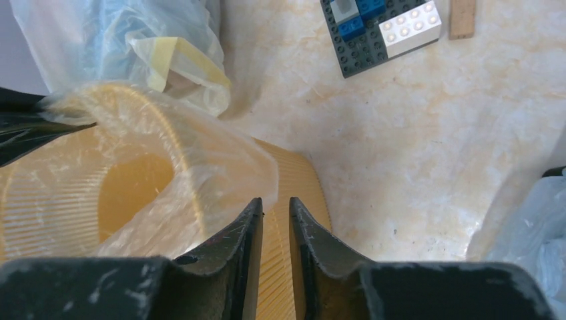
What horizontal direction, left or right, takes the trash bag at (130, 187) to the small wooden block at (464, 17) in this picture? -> right
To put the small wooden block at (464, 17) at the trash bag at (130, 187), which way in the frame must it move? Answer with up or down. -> down
